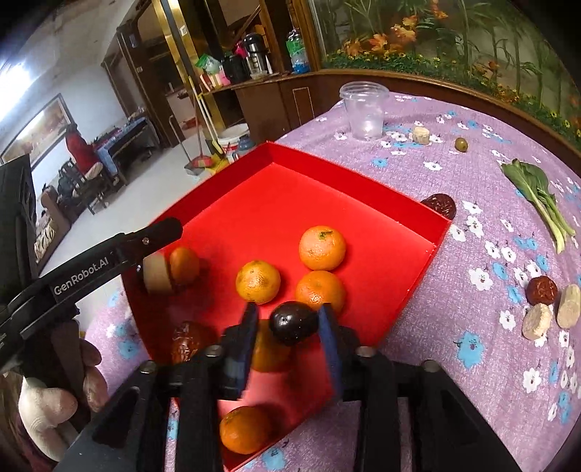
Question: what depth is point 181,289 at
Tell me briefly.
Answer: Depth: 19.3 cm.

Question: What's the camera depth reading for point 221,102? Tell me briefly.
Answer: 161.6 cm or so.

Question: Point 256,85 vs point 232,247: how much deeper into the scene is the first? Answer in a sentence.
Answer: That's about 94.3 cm.

Question: Which is nearer in depth, point 388,389 or point 325,131? Answer in a sentence.
Answer: I'd say point 388,389.

